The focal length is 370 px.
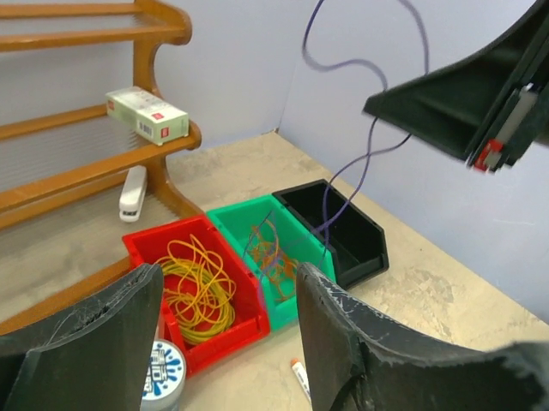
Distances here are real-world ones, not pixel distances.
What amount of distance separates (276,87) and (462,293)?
56.8 cm

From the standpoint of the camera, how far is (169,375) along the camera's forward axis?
340mm

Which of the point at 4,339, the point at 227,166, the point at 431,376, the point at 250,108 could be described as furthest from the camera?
the point at 250,108

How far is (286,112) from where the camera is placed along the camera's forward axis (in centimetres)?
93.1

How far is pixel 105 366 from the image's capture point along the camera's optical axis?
0.084 meters

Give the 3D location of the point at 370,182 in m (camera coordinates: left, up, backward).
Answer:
(-0.207, 0.049, -0.823)

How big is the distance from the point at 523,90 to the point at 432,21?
523 mm

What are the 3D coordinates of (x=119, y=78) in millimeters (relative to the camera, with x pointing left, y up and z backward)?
(233, 191, -537)

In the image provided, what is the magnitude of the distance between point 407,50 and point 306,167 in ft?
0.976

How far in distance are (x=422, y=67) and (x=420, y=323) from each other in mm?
443

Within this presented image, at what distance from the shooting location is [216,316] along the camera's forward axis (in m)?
0.474

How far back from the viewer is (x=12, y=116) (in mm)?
444

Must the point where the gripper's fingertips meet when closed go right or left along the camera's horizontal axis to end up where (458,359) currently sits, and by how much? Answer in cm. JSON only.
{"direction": "right", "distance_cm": 3.9}

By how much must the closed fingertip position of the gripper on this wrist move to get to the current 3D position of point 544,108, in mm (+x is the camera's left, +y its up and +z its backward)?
(-160, 77, -56)

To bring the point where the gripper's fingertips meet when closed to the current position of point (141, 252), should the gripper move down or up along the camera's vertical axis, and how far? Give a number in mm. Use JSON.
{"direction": "down", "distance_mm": 34}

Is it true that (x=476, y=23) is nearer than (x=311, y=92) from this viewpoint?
Yes

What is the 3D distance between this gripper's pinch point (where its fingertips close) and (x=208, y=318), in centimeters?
35.0

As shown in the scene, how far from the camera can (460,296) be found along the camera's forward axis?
0.629 metres

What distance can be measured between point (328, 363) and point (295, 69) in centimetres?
85.4

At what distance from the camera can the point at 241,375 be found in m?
0.430

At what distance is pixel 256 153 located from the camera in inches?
32.55

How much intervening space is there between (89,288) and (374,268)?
1.333ft

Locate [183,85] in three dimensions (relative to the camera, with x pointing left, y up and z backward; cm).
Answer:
(16.7, 22.0, -66.4)

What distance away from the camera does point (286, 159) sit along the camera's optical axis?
0.841 m

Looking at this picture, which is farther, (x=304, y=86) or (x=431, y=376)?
(x=304, y=86)

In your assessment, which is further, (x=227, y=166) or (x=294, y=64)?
(x=294, y=64)

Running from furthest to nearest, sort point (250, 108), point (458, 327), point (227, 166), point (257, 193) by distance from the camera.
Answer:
point (250, 108) → point (227, 166) → point (257, 193) → point (458, 327)
